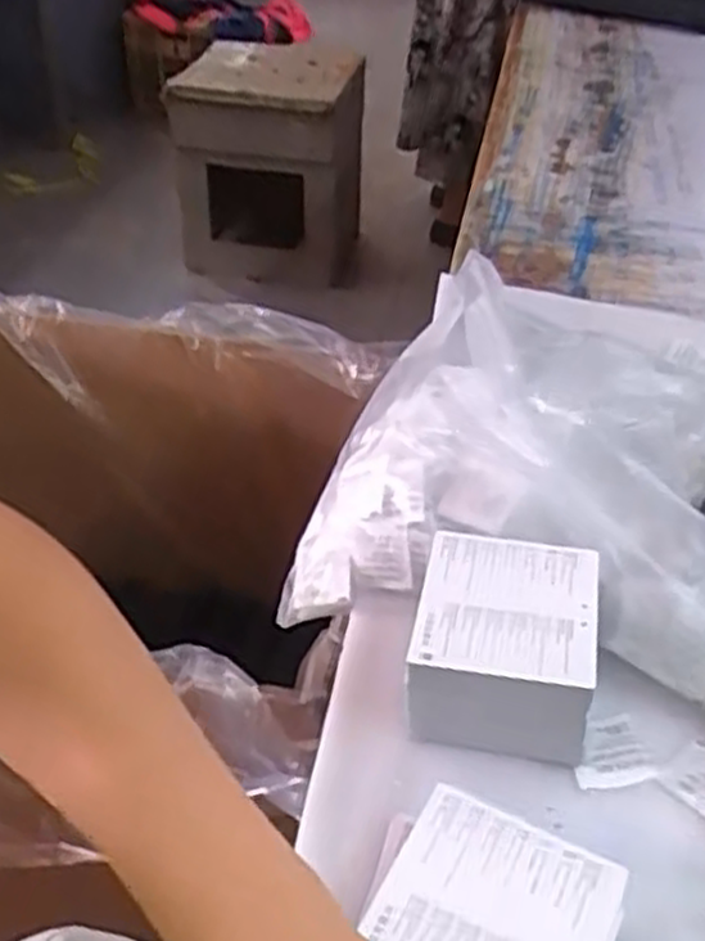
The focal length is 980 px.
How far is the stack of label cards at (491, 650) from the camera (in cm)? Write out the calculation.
Endpoints: (504, 539), (504, 756)
Real span: about 11.6 cm
Span in pixels = 756 - 539 = 217 px
Depth = focal length * real span / span in pixels = 980 * 11.6 / 217 = 52.4 cm
